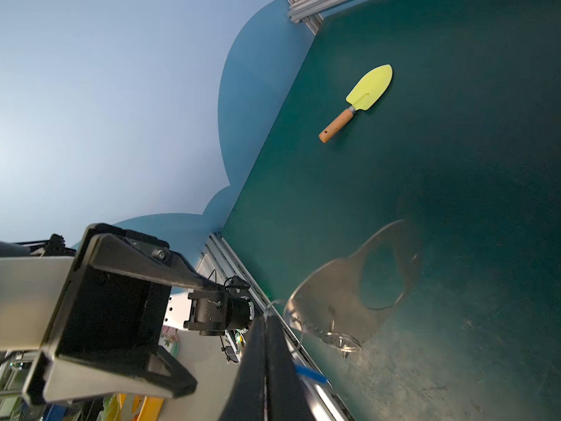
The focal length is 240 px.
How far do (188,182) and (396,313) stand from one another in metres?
0.591

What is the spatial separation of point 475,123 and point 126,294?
0.464 meters

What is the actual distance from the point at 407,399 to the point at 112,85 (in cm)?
76.2

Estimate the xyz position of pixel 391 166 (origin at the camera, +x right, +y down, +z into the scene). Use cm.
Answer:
(19.2, -7.3, 42.4)

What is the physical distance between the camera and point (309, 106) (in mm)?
629

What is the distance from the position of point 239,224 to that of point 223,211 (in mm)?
123

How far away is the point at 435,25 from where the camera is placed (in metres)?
0.439

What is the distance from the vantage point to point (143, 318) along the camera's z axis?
159 mm

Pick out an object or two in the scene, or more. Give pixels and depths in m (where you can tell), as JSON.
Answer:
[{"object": "green trowel", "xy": [369, 87], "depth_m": 0.499}, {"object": "keyring", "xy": [343, 342]}]

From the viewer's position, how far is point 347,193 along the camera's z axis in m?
0.471

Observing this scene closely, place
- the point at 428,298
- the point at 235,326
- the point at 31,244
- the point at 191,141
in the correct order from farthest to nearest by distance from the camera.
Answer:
1. the point at 191,141
2. the point at 235,326
3. the point at 428,298
4. the point at 31,244

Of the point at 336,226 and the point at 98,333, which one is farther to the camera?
the point at 336,226

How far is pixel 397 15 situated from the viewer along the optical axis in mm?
506

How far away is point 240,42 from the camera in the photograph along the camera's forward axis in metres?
0.634

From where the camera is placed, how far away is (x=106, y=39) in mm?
471

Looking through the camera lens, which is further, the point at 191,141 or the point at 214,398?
the point at 191,141

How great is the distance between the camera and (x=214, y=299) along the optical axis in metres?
0.462

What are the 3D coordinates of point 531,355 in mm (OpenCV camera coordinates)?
(252, 136, 270)
